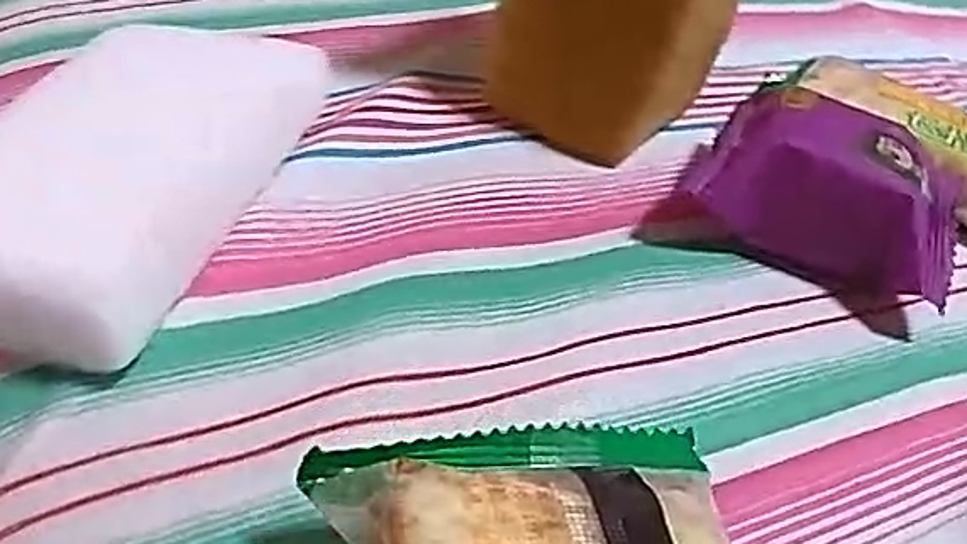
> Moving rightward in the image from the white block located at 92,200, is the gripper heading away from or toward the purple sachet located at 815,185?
toward
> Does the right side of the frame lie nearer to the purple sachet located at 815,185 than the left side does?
yes
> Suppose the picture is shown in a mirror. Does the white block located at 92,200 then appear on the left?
no
